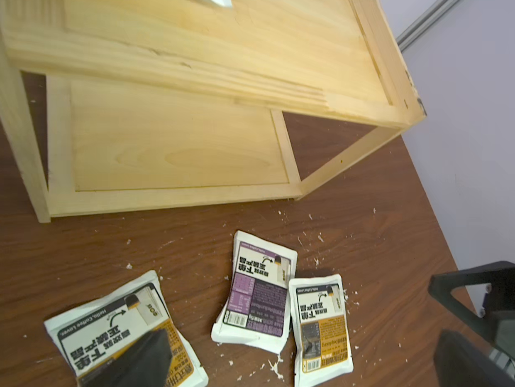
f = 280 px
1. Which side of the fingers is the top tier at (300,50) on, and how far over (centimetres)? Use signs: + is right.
0.3
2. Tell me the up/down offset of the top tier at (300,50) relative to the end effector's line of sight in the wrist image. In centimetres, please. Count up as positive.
6.9
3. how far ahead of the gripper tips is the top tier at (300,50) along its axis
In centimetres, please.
17.8
